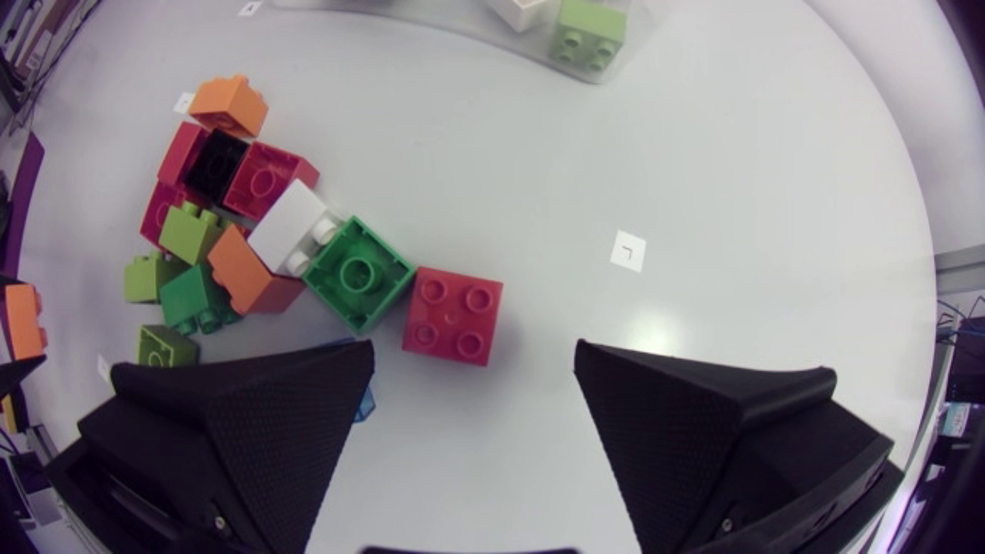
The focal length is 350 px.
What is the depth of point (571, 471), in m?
0.13
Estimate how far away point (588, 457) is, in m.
0.14
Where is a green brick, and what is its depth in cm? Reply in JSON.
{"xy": [357, 276], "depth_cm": 12.5}
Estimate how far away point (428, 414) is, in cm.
13.6
